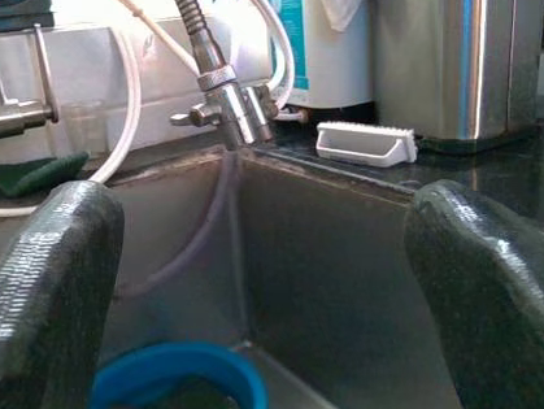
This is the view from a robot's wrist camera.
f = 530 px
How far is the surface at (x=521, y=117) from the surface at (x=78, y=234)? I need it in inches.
16.6
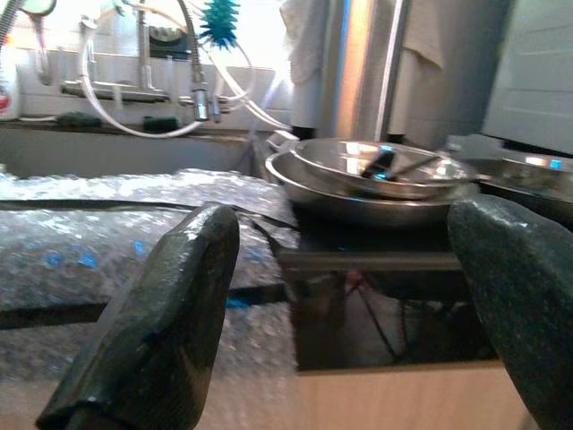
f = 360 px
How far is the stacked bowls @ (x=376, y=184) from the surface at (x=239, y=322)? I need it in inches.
4.9
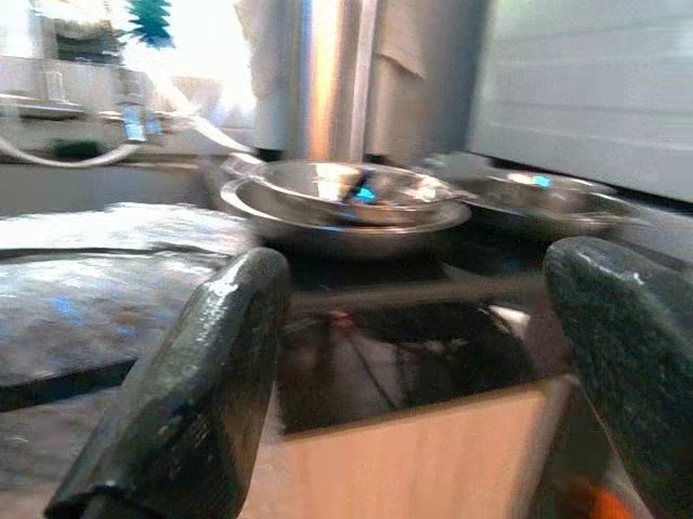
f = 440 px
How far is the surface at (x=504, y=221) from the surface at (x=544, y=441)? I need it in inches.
8.2
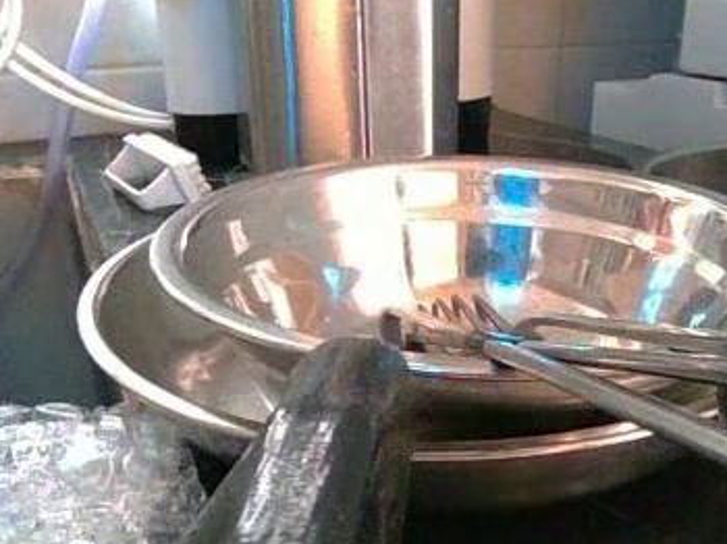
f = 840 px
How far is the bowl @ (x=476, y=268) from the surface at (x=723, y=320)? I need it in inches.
2.7
